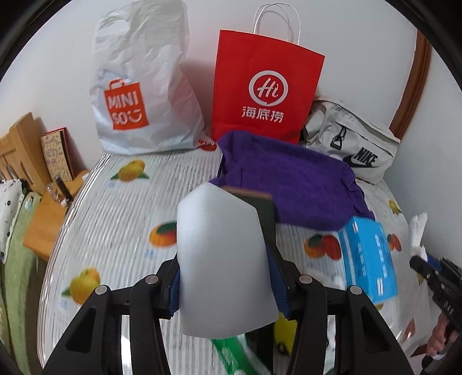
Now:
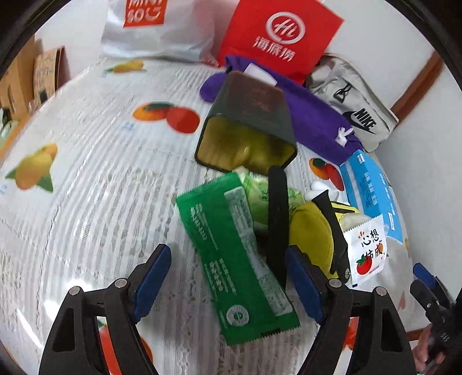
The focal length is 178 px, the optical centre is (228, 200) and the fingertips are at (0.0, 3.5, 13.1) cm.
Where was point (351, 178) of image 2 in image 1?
[347, 246]
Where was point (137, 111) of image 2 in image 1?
[152, 234]
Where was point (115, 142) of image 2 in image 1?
[144, 270]
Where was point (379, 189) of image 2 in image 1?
[372, 255]
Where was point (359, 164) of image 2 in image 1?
[353, 234]
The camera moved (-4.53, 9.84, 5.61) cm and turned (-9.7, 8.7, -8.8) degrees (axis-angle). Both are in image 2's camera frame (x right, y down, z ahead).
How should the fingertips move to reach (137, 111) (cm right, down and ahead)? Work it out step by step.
Same point in image 1: (152, 234)
Lens distortion: too large to triangulate
Depth ≈ 17.3 cm
Right of the camera ≈ -10.9 cm
Down from the camera ≈ -10.7 cm
Offset = (right, down, depth) − fingertips = (-10.9, -10.7, 17.3) − (0.0, 3.5, 13.1) = (-10.9, -14.2, 4.2) cm
Would closing now pinch that exact spot? no
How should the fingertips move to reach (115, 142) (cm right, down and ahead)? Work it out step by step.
Same point in image 1: (144, 270)
Lens distortion: too large to triangulate
Depth ≈ 14.5 cm
Right of the camera ≈ -11.3 cm
Down from the camera ≈ -5.8 cm
Offset = (right, down, depth) − fingertips = (-11.3, -5.8, 14.5) − (0.0, 3.5, 13.1) = (-11.3, -9.3, 1.4) cm
Would closing now pinch that exact spot? no
